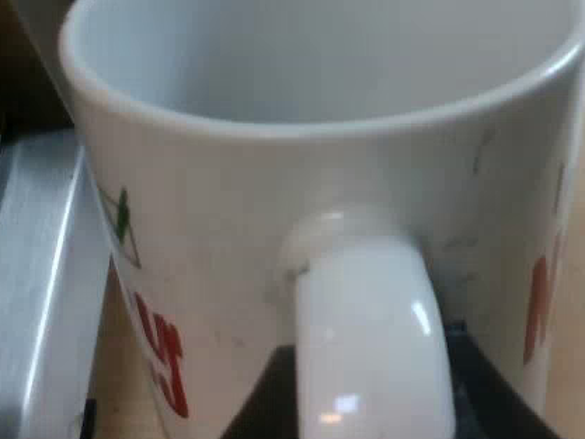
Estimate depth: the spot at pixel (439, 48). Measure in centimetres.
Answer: Roughly 17.1 centimetres
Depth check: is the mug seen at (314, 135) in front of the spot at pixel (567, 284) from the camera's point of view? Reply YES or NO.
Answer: YES
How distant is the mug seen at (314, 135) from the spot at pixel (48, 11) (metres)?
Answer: Roughly 0.187 metres
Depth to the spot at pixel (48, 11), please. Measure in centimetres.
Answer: Roughly 26.8 centimetres
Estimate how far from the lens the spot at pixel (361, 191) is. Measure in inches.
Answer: Roughly 4.3 inches
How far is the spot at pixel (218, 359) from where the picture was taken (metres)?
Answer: Roughly 0.136 metres
